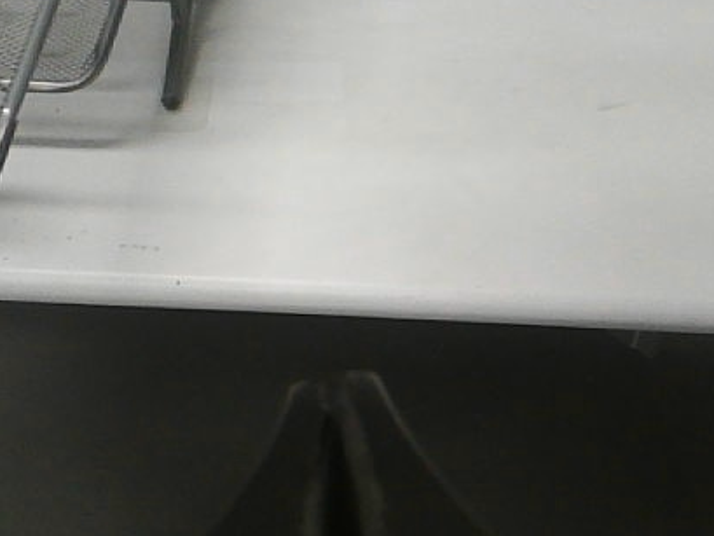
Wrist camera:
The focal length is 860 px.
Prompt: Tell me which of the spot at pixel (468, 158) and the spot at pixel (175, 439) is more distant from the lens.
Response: Looks like the spot at pixel (175, 439).

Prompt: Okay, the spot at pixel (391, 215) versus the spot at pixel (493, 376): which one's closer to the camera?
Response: The spot at pixel (391, 215), I think.

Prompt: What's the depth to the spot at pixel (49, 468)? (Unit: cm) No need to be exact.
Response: Maybe 115 cm.

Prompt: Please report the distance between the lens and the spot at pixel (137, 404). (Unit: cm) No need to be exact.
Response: Estimated at 118 cm.

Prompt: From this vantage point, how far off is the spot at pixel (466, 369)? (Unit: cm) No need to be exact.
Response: The depth is 113 cm.

